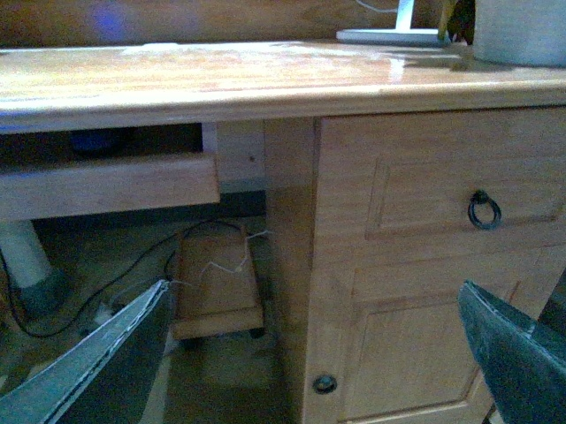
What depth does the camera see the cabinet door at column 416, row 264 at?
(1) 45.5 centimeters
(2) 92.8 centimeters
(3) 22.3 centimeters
1
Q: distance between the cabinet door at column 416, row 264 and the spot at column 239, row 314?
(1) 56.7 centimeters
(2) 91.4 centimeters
1
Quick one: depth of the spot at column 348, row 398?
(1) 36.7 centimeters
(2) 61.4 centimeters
2
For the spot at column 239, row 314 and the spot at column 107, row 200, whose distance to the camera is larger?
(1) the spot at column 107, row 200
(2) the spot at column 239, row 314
2
